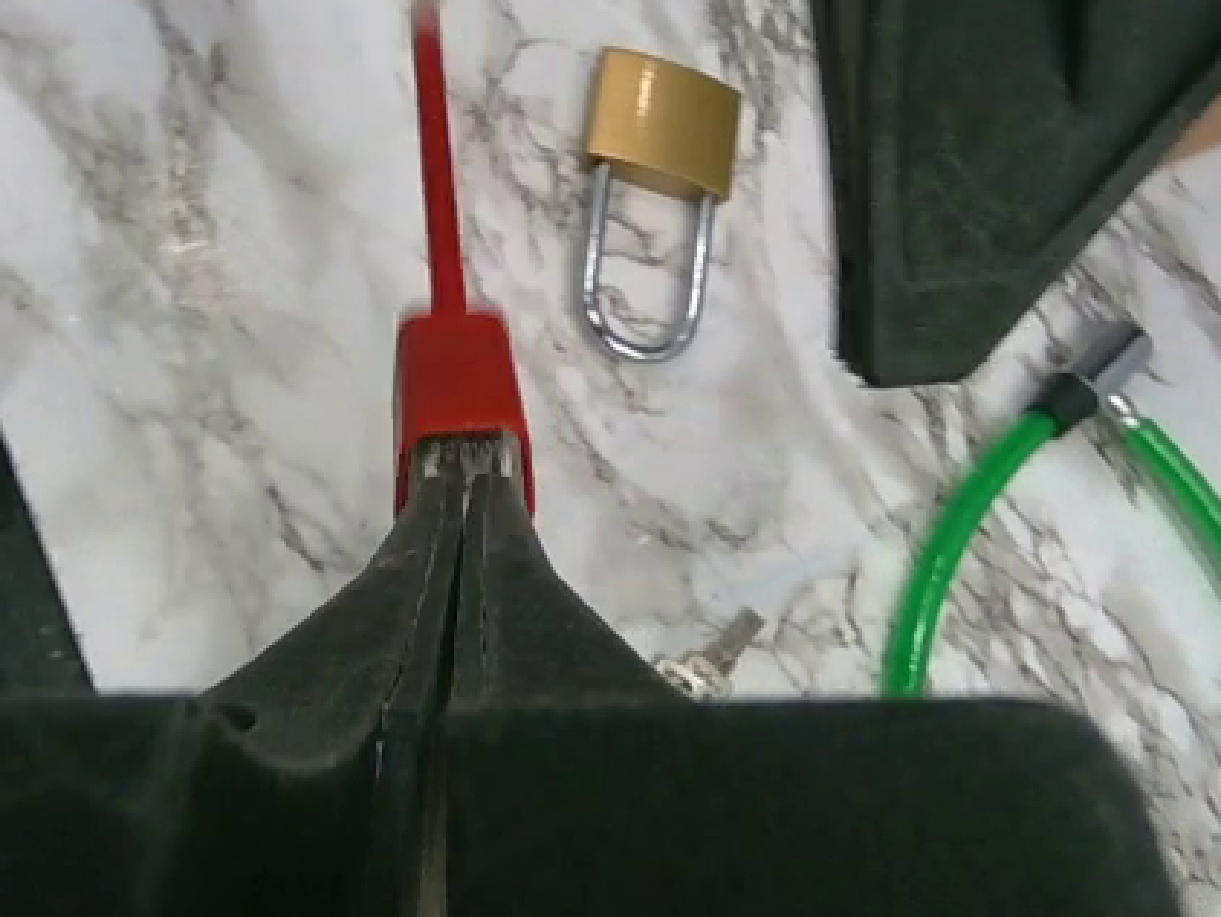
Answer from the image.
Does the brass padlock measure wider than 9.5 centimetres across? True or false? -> False.
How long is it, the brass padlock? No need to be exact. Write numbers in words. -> Eleven centimetres.
